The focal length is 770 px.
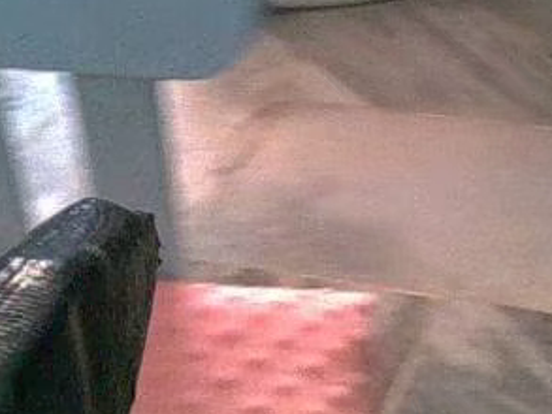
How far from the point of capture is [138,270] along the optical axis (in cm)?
9.4

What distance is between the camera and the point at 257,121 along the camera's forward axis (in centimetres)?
103.7

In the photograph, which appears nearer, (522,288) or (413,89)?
(522,288)

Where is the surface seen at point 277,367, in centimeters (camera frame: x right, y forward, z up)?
(0.2, 38.3, -8.0)

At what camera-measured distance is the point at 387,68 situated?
109.2 cm

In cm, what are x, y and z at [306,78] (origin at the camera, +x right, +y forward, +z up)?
(4.4, 109.5, 18.5)

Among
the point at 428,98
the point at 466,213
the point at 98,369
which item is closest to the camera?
the point at 98,369

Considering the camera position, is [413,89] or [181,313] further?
[413,89]

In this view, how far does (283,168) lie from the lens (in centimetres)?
97.1

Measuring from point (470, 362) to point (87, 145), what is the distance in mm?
510

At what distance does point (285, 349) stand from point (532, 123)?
2.307ft

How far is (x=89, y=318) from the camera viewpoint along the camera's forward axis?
7.9 cm

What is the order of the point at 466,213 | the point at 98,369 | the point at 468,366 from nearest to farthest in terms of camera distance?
the point at 98,369 < the point at 468,366 < the point at 466,213

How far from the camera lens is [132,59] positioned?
372mm

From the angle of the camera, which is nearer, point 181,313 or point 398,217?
point 181,313

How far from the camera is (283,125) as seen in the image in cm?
102.7

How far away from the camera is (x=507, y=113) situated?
3.280 feet

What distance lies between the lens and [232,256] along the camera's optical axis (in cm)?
88.8

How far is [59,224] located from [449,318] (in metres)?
0.763

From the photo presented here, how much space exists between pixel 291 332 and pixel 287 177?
568mm

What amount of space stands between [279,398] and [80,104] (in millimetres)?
177

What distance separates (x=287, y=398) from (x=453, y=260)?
0.526 metres

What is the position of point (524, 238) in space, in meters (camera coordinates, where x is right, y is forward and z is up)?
(0.289, 0.866, -0.037)
